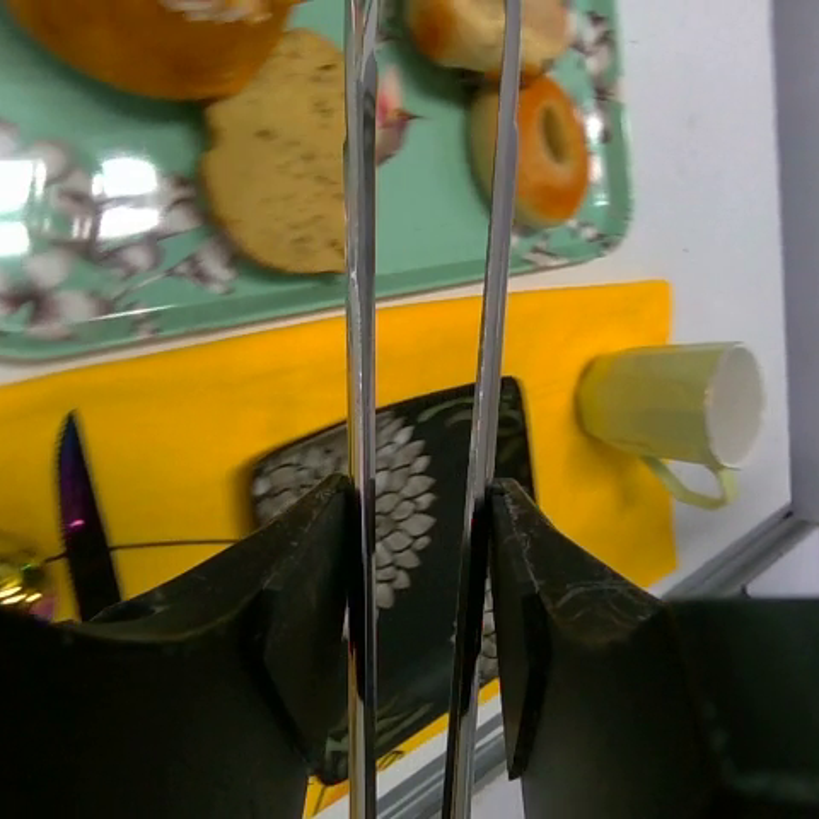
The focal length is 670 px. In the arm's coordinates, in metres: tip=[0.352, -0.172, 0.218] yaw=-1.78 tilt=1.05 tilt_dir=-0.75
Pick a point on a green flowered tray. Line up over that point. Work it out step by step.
Green flowered tray: at (31, 154)
Where the gripper would land: (138, 438)
Error right in the image ≈ -0.040 m
Error up in the image ≈ 0.116 m
Image right, in the arm's axes = (cos(yaw), sin(yaw)) = (cos(-1.78), sin(-1.78)) = (-0.208, -0.978)
Image up, in the arm's axes = (-sin(yaw), cos(yaw)) = (0.978, -0.208)
Move = error right * image right + error up * image up = -0.040 * (-0.208, -0.978) + 0.116 * (0.978, -0.208) = (0.122, 0.015) m
New position = tip + move = (0.352, -0.172) + (0.122, 0.015) = (0.474, -0.157) m
Length of the move = sqrt(0.122^2 + 0.015^2) = 0.123 m
Lined up already (within 0.02 m)? 0.123 >= 0.02, so no
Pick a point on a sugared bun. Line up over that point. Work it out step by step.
Sugared bun: at (553, 157)
Where the gripper would land: (138, 438)
Error right in the image ≈ 0.243 m
Error up in the image ≈ 0.167 m
Image right, in the arm's axes = (cos(yaw), sin(yaw)) = (cos(-1.78), sin(-1.78)) = (-0.208, -0.978)
Image up, in the arm's axes = (-sin(yaw), cos(yaw)) = (0.978, -0.208)
Move = error right * image right + error up * image up = 0.243 * (-0.208, -0.978) + 0.167 * (0.978, -0.208) = (0.113, -0.272) m
New position = tip + move = (0.352, -0.172) + (0.113, -0.272) = (0.465, -0.444) m
Length of the move = sqrt(0.113^2 + (-0.272)^2) = 0.295 m
Lined up already (within 0.02 m)? 0.295 >= 0.02, so no
